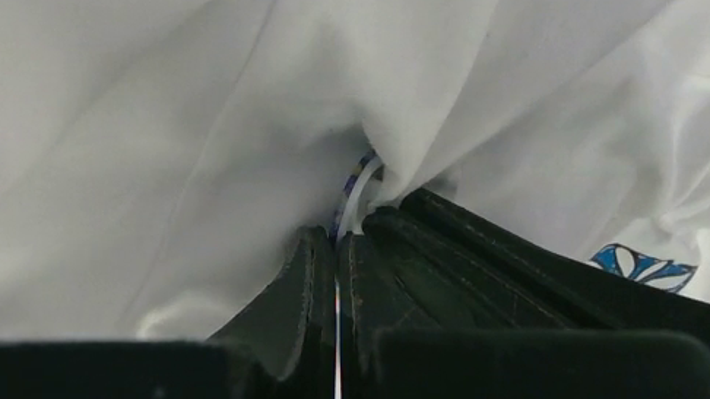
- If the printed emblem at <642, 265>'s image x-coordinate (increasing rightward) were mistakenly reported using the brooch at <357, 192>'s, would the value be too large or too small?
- too small
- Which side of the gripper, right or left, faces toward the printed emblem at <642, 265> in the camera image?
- right
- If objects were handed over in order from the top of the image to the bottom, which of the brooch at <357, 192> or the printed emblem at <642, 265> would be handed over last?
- the printed emblem
